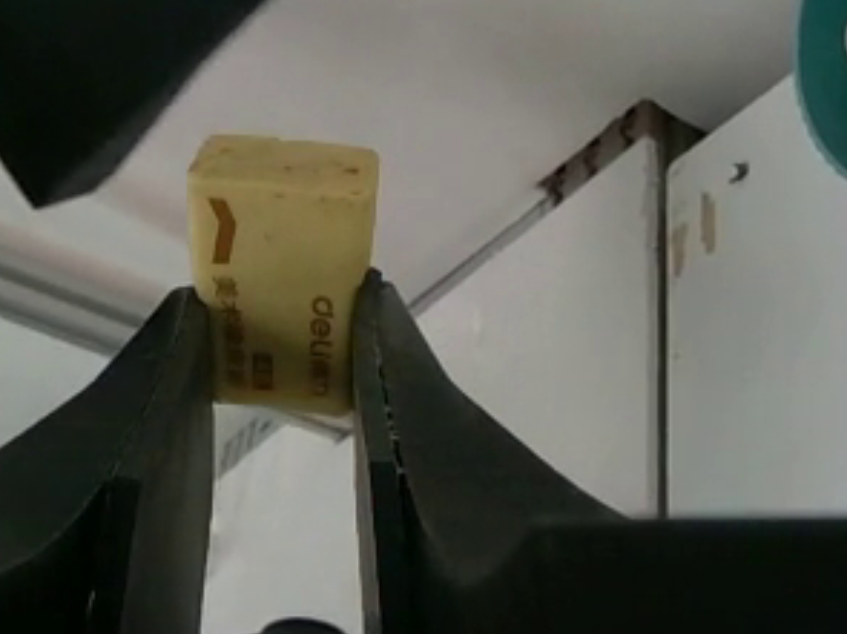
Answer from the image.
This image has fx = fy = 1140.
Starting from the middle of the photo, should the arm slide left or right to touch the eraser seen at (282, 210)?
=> left
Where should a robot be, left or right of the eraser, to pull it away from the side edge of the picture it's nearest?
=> right
